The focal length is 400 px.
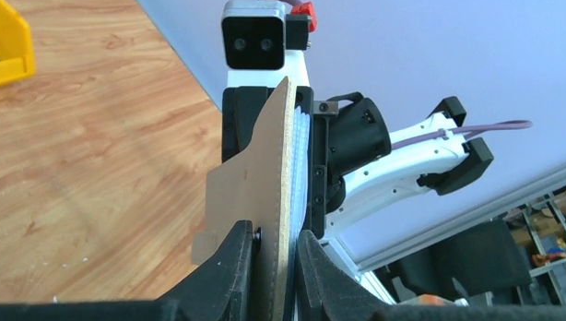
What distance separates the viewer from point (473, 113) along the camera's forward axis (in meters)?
0.82

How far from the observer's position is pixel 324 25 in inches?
33.37

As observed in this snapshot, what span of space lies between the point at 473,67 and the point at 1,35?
2.580 feet

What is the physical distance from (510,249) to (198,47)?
2447 mm

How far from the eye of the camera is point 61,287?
44.5 centimetres

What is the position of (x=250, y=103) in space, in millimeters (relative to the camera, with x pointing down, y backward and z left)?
(-36, -257, 21)

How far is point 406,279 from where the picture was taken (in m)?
2.37

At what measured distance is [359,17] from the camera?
2.694ft

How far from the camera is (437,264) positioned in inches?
102.57

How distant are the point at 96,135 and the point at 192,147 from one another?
195 millimetres

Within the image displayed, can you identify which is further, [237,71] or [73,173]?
[73,173]

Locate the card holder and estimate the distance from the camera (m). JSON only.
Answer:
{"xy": [274, 165], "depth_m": 0.129}

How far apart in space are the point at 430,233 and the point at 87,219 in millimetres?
729

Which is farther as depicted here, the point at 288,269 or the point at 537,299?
the point at 537,299

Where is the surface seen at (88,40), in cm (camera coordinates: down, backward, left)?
(-20.9, -69.6, 33.8)

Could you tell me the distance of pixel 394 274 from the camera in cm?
258.7

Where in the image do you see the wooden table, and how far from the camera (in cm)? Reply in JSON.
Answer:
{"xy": [67, 165], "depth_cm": 53.5}

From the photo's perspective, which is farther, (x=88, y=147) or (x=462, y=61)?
(x=462, y=61)

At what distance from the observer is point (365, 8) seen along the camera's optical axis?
0.81 m
